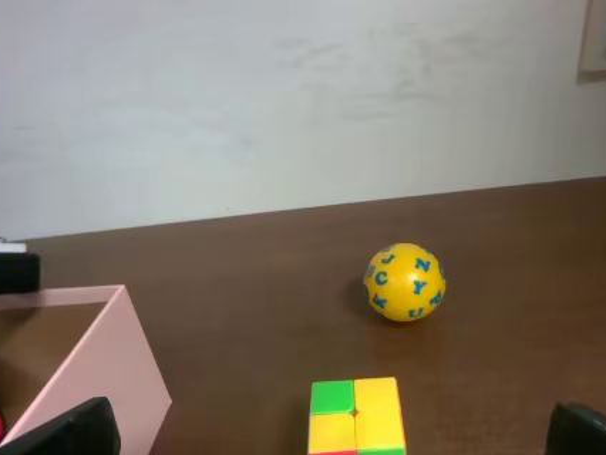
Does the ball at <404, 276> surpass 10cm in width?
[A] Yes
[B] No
B
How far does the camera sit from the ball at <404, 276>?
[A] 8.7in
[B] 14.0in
B
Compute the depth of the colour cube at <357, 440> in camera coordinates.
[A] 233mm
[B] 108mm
A
